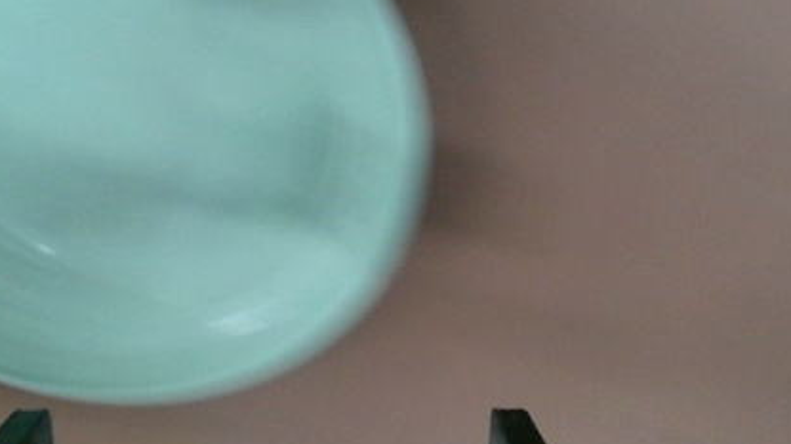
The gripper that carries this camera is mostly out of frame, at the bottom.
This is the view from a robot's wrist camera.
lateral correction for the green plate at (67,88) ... Left 7 cm.
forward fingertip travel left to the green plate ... 7 cm.
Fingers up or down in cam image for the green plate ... Up.
